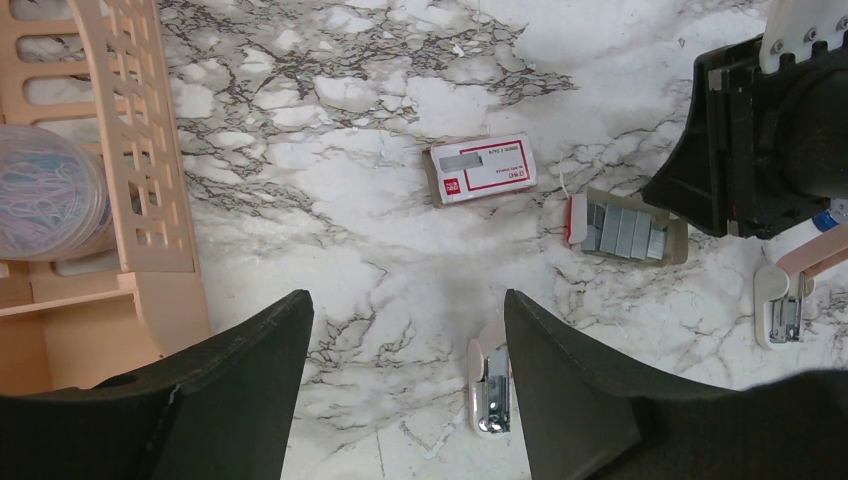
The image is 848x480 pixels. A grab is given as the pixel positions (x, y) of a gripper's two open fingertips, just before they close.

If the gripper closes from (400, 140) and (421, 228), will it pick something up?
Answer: No

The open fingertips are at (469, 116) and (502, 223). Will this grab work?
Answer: Yes

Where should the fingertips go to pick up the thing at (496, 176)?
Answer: [[467, 129], [487, 214]]

